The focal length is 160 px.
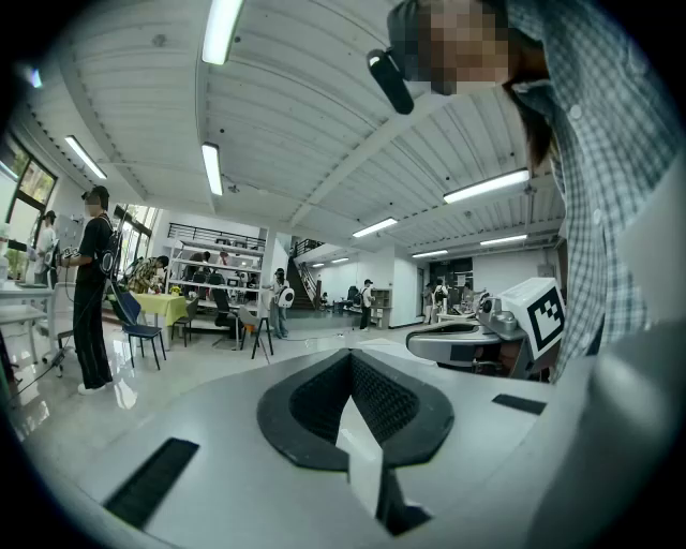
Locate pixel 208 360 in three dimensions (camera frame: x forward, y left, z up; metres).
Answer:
(1.620, 1.851, -1.168)

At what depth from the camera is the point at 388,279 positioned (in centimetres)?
519.1

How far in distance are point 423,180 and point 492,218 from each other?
7.388 ft

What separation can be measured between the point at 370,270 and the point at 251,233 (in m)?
6.017

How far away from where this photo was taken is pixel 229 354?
77.88 inches

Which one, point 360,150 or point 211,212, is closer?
point 360,150

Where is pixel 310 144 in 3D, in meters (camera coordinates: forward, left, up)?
(1.695, 0.461, 1.629)

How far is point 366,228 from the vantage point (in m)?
3.365

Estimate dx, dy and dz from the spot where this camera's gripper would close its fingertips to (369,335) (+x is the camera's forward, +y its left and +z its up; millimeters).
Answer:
(3993, -579, -1571)

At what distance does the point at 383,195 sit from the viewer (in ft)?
9.016

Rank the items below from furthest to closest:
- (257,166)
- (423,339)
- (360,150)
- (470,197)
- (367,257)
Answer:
(367,257), (470,197), (257,166), (360,150), (423,339)

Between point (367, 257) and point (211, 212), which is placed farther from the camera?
point (367, 257)

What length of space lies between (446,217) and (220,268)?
5044 mm

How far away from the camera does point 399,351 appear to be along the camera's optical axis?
1.816 meters

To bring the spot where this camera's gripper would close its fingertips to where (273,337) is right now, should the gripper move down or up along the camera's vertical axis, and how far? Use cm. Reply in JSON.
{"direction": "down", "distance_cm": 130.0}

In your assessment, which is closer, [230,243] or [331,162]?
[331,162]

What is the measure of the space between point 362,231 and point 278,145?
2286mm

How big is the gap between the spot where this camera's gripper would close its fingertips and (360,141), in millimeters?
2271

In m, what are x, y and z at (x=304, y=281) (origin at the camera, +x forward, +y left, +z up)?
(5.870, 1.552, -0.290)

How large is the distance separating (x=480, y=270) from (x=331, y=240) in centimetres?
510.5

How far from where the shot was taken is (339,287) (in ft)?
19.943

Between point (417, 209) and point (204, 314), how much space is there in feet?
17.244

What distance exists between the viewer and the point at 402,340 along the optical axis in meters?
3.692

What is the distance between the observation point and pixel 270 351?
239.9cm

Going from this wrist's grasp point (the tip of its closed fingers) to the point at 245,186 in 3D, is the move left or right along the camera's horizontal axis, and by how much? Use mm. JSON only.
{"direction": "left", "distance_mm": 1854}

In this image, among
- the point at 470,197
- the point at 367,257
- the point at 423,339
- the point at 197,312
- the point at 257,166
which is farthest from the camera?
the point at 367,257

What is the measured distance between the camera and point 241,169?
203.6 cm
